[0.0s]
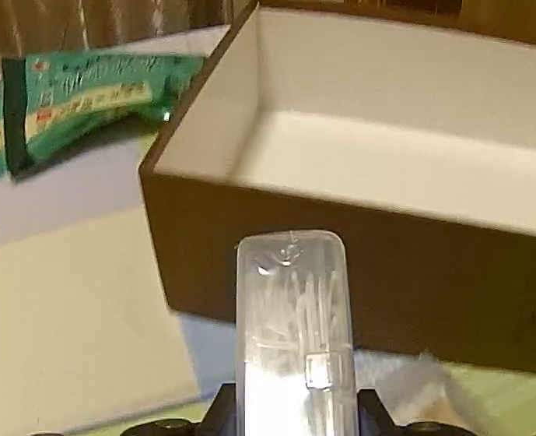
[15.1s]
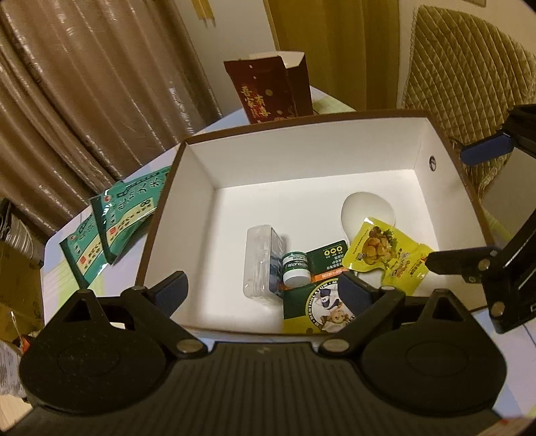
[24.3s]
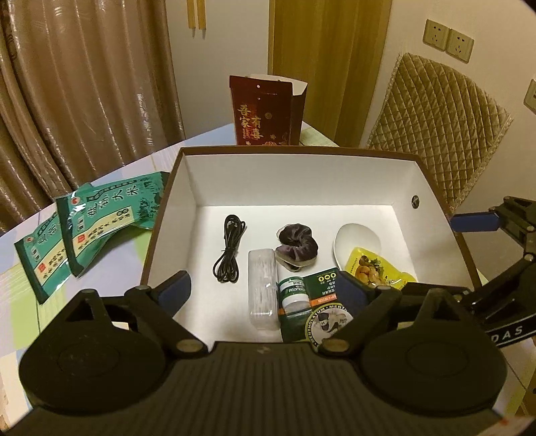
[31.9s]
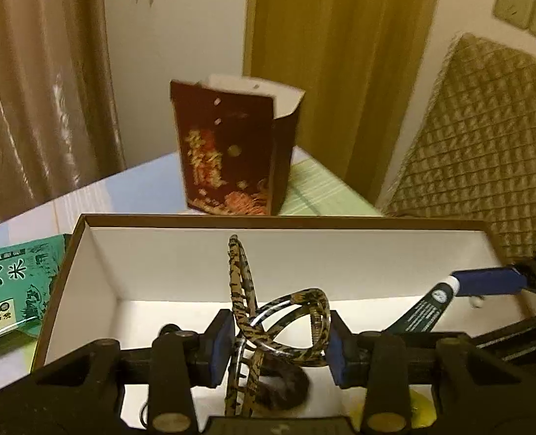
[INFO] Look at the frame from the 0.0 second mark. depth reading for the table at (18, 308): 373 millimetres
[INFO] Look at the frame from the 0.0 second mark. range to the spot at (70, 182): 468 millimetres
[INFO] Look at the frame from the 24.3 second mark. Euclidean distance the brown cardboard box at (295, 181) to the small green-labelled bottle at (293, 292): 158 millimetres
